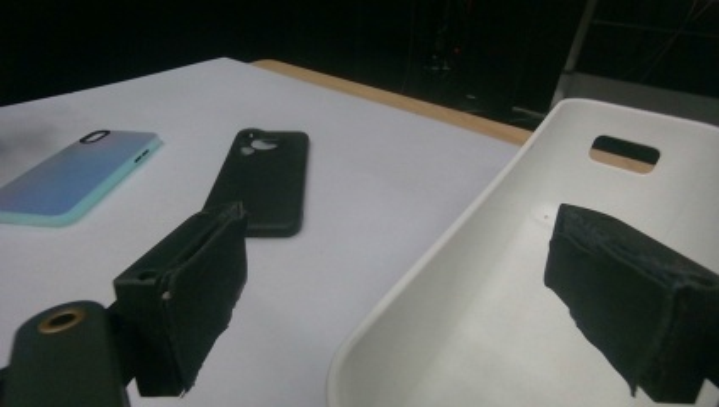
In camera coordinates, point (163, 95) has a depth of 50.4 centimetres.
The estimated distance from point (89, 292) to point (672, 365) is 27.9 centimetres.
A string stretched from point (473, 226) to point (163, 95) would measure 49.4 centimetres.
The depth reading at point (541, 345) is 20.6 centimetres.
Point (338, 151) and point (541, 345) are 25.7 centimetres apart.
